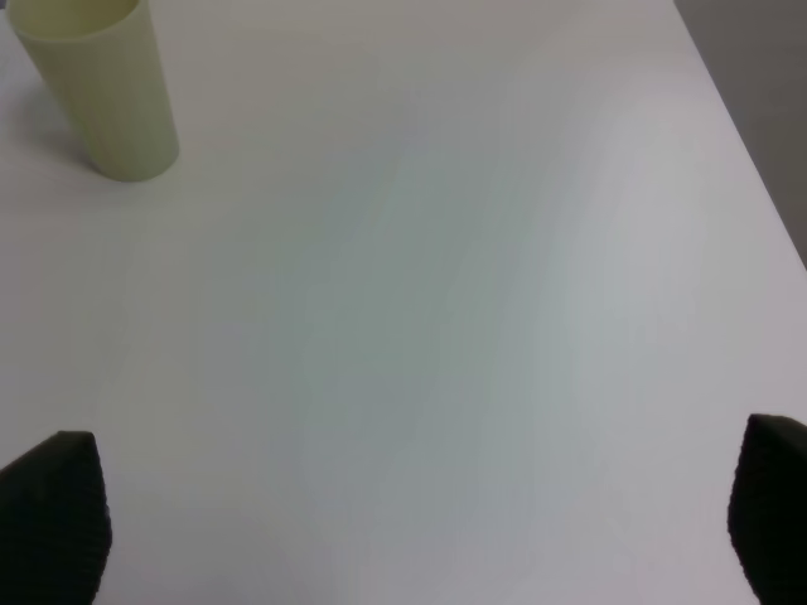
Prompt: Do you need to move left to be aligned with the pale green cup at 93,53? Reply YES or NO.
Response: YES

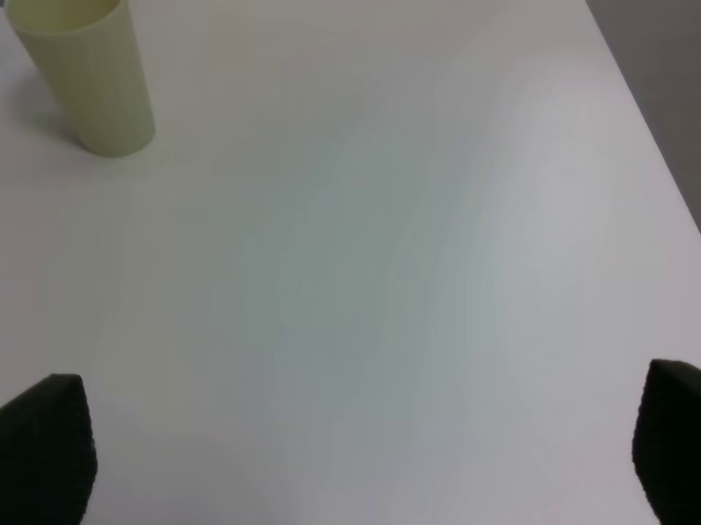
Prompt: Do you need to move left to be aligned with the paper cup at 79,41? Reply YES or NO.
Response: YES

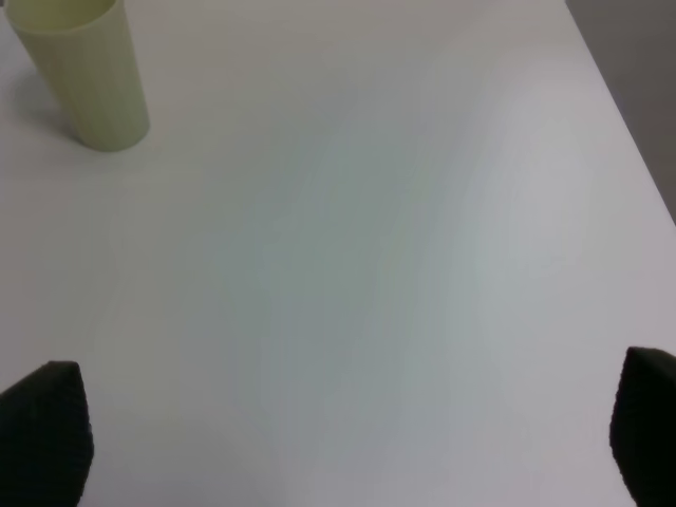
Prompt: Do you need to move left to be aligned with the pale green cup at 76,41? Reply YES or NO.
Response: YES

